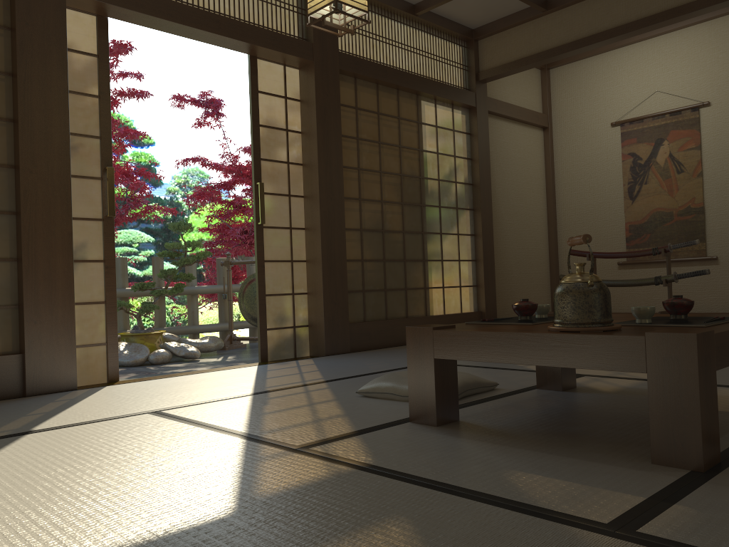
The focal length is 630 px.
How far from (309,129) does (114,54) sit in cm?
227

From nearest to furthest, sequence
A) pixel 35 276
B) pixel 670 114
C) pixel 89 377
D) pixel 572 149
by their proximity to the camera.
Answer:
pixel 35 276 → pixel 89 377 → pixel 670 114 → pixel 572 149

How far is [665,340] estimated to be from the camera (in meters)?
1.65

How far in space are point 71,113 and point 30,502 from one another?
2788mm

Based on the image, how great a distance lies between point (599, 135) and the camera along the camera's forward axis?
22.2 feet

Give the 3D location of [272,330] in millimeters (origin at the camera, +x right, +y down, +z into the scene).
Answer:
(-677, 416, 4639)

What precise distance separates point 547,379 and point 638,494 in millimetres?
1436

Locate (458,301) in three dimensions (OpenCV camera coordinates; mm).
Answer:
(889, 267, 5995)

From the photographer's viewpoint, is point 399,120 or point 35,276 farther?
point 399,120

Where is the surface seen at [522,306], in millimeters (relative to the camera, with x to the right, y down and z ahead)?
(606, 127, 2424)

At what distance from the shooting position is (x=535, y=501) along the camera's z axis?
1.43m

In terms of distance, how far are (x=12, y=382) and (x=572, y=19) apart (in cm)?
511

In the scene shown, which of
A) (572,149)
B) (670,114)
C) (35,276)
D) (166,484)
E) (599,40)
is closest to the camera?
(166,484)

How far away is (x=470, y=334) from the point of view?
2107 millimetres

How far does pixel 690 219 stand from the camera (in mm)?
6100

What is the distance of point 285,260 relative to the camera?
4.75 m

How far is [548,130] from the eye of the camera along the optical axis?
7.12m

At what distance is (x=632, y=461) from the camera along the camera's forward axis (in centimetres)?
171

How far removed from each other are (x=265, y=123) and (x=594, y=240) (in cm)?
394

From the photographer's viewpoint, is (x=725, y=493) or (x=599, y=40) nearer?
(x=725, y=493)

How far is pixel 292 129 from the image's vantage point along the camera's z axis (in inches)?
191

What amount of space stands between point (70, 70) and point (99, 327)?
153cm

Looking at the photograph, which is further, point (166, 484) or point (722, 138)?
point (722, 138)
